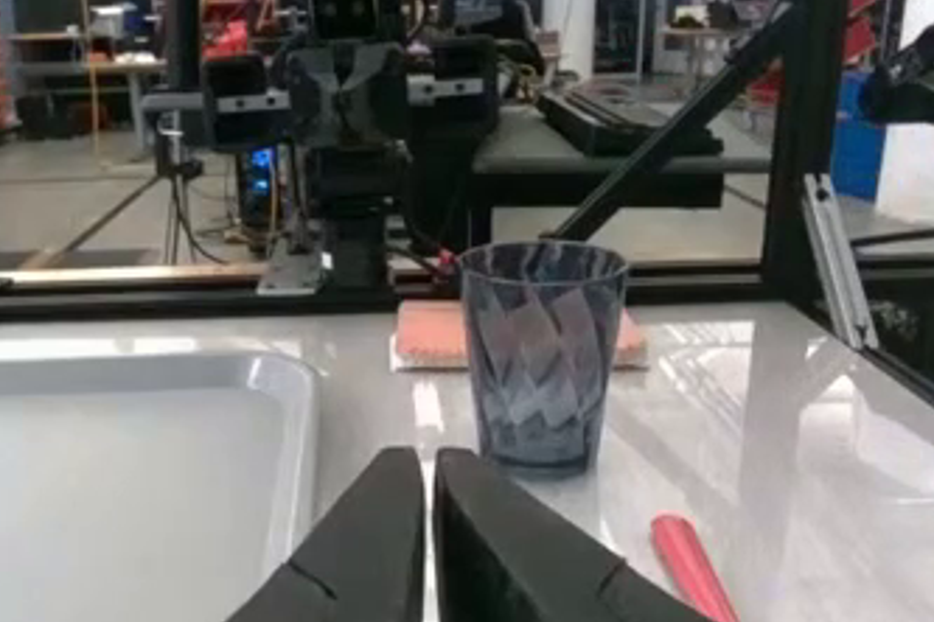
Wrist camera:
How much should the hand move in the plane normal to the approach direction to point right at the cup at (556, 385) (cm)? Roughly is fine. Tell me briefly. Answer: You'd move 10cm to the right and 14cm down.
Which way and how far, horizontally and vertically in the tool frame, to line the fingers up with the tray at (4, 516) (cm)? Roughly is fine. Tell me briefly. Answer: Shift 19cm to the left and 19cm down.
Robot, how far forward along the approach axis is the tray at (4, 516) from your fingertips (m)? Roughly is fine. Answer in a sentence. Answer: In the gripper's forward direction, the gap from the tips to the tray at (4, 516) measures 0.31m.
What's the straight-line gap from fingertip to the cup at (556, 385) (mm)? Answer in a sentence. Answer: From the end effector fingertips to the cup at (556, 385) it is 381mm.
